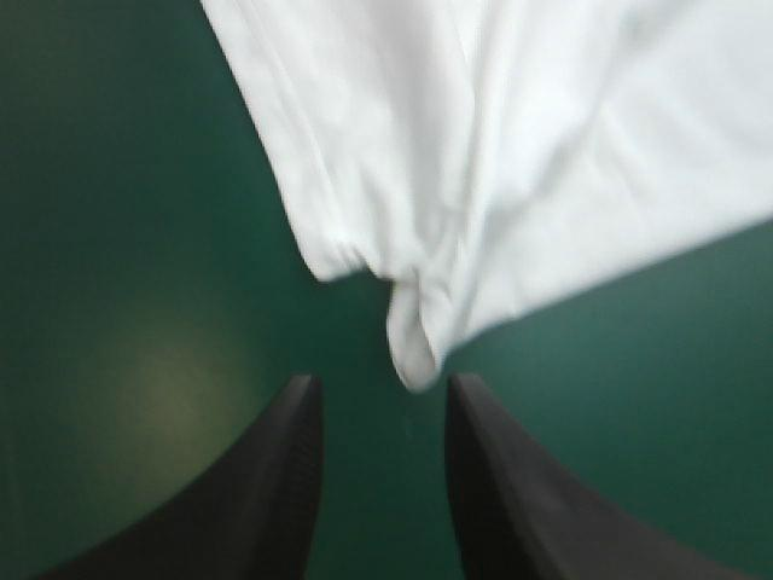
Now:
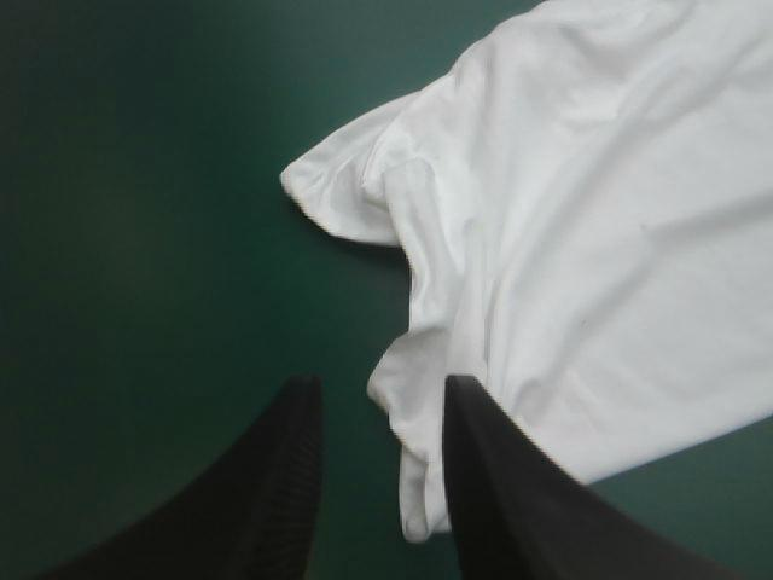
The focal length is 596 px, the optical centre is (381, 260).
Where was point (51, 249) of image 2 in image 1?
out of view
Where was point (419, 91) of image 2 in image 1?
out of view
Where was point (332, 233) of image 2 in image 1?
out of view
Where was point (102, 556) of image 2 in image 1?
on the gripper
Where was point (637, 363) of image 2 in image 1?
[707, 103]
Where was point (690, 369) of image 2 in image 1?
out of view
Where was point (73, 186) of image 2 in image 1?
out of view
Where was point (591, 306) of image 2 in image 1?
[653, 18]
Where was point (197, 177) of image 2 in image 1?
out of view
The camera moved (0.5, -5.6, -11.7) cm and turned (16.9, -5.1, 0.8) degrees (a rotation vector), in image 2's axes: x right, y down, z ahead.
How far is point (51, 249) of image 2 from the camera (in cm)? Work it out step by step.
In image 1: out of view, so can't triangulate
Depth by eye ~ 43.8 cm
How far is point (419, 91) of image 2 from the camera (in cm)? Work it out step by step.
In image 1: out of view, so can't triangulate
Depth by eye ~ 44.3 cm
